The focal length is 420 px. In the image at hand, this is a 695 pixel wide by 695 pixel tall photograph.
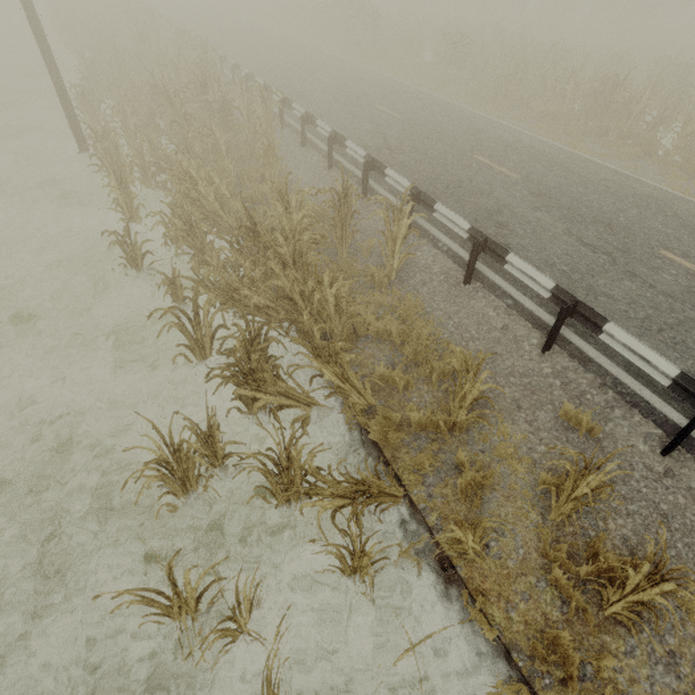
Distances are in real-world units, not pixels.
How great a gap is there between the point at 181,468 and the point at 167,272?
5786 mm

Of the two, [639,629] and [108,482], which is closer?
[639,629]

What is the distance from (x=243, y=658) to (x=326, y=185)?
9.96 m

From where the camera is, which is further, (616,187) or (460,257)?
(616,187)

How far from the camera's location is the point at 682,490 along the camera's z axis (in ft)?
16.1

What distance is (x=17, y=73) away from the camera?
21.4 m

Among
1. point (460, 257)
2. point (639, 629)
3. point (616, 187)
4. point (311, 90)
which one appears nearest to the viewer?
point (639, 629)

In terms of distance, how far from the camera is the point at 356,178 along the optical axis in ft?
36.5

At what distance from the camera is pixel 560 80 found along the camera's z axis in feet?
55.0

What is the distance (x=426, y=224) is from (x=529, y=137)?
786 cm

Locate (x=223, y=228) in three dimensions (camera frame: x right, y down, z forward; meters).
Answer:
(-2.64, -2.55, 9.08)

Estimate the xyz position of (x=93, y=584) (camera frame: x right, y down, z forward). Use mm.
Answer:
(-2789, 2600, 4723)

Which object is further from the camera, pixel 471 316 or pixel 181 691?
pixel 471 316

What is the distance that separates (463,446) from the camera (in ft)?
17.2

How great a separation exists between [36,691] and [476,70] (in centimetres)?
2474

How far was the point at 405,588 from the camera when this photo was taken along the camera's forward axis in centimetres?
460

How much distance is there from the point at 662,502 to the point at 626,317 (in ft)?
10.6

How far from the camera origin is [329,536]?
17.0 ft

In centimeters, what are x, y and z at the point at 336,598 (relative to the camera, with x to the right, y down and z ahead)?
(-12, 276, 469)

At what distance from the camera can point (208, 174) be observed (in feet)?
28.4

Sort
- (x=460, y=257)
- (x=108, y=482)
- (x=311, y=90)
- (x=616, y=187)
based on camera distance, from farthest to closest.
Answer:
(x=311, y=90), (x=616, y=187), (x=460, y=257), (x=108, y=482)

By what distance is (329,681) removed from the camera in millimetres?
4160
